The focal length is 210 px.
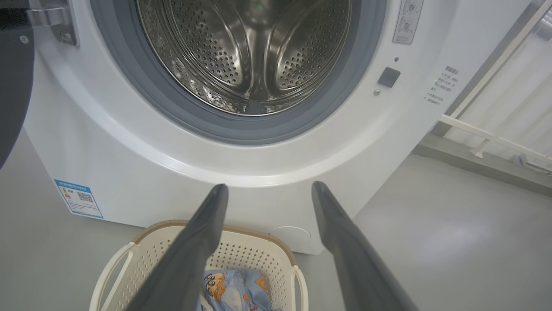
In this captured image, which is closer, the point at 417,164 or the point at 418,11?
the point at 418,11

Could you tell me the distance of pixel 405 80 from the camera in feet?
0.861

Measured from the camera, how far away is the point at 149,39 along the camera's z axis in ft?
1.017

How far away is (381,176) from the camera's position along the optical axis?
350 millimetres

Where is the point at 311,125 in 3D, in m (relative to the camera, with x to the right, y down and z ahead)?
(0.054, -0.037, 0.313)

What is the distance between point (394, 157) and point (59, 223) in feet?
2.166

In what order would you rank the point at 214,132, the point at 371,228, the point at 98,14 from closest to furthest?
the point at 98,14 → the point at 214,132 → the point at 371,228

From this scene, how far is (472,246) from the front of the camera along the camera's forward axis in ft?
2.369

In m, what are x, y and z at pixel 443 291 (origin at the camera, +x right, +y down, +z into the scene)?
(0.460, 0.382, 0.549)

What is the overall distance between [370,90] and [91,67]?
0.354 metres

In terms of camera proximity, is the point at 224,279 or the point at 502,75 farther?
the point at 502,75

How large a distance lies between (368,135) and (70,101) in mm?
405

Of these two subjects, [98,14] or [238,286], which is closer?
[98,14]

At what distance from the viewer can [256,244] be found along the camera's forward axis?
406 mm

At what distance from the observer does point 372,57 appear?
253 millimetres

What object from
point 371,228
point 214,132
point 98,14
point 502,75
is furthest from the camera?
point 502,75

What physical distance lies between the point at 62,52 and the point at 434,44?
0.434 meters

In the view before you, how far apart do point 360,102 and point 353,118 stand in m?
0.025

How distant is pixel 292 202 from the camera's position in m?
0.395

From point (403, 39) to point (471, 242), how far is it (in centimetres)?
88.1

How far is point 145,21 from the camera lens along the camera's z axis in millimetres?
298

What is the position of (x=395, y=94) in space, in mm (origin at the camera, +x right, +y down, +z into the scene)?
(158, -74, 275)

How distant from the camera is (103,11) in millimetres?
217
